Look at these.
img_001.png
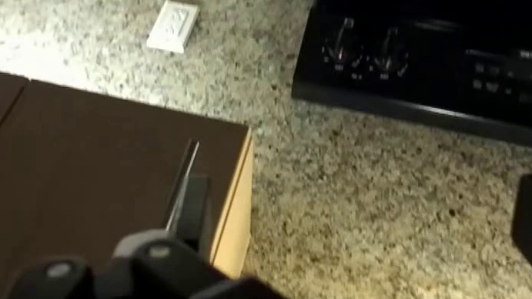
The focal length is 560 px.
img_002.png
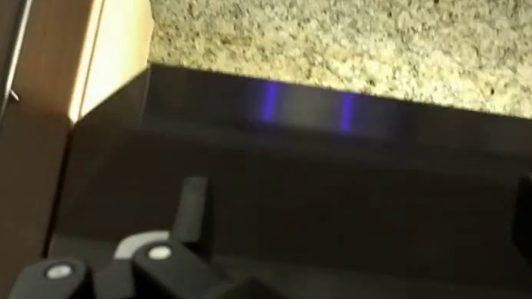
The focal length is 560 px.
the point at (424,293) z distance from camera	426 mm
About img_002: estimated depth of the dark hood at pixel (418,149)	307 mm
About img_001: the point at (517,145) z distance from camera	944 mm
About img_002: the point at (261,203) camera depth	343 mm
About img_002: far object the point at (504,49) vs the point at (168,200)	the point at (504,49)
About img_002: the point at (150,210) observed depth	354 mm
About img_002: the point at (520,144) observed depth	315 mm
